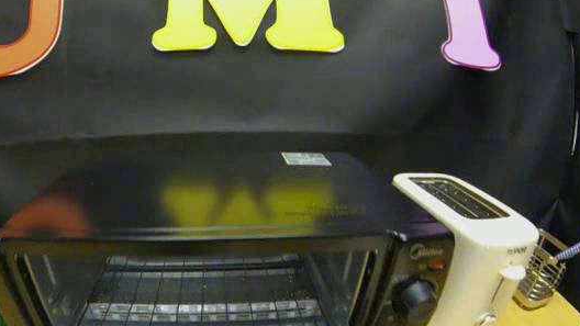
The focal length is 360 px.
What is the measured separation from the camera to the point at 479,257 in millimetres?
288

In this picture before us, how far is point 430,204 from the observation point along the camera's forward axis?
356 mm

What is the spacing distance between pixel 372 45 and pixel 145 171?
491mm

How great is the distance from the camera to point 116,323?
275mm

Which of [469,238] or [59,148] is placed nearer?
[469,238]

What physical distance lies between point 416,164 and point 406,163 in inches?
0.92

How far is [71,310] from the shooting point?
0.784 feet

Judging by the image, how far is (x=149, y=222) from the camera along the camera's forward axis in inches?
7.85

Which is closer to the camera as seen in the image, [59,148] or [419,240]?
[419,240]

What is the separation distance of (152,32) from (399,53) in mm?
438

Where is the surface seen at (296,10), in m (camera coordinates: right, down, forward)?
(0.024, -0.310, 0.574)

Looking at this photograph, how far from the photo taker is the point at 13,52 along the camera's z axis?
0.465 metres

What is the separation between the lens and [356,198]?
26.5cm

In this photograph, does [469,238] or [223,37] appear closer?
[469,238]

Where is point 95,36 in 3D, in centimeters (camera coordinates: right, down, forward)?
(-31.6, -26.5, 50.6)

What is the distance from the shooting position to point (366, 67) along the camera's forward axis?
610 millimetres

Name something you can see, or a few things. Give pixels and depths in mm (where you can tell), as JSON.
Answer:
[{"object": "small wire holder", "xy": [543, 272]}, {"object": "black electric oven", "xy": [204, 197], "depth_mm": 246}, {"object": "wire rack", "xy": [199, 311]}, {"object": "white toaster", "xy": [471, 251], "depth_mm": 292}]

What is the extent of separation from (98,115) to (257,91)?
0.903ft
